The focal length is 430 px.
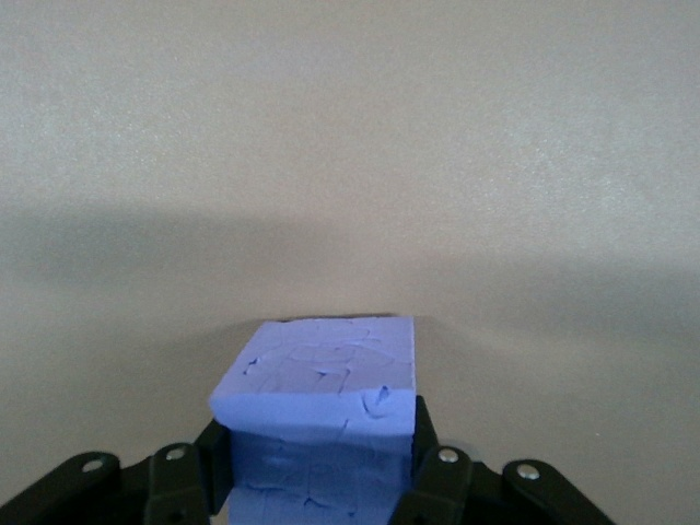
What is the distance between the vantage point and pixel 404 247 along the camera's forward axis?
177mm

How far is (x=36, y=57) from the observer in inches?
6.59

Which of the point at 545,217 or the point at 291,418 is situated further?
the point at 545,217

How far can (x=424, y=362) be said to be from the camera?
0.185 m

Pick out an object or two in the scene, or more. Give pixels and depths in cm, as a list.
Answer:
- purple foam cube [323,383]: 12.2 cm

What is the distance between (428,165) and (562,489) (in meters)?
0.120

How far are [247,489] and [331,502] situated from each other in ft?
0.084

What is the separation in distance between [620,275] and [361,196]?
114 millimetres

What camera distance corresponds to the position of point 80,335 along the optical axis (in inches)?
7.24

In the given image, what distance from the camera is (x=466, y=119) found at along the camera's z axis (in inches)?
6.66

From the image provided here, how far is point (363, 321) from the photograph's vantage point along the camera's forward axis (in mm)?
170

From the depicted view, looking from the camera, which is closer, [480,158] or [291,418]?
[291,418]

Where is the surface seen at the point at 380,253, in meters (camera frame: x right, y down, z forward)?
(0.011, -0.006, 0.178)

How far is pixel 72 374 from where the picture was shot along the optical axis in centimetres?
18.7

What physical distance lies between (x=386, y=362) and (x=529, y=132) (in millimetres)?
110

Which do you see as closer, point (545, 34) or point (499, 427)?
point (545, 34)

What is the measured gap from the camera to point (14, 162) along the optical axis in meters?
0.174

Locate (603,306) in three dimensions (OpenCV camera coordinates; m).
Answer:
(0.107, 0.017, 0.180)
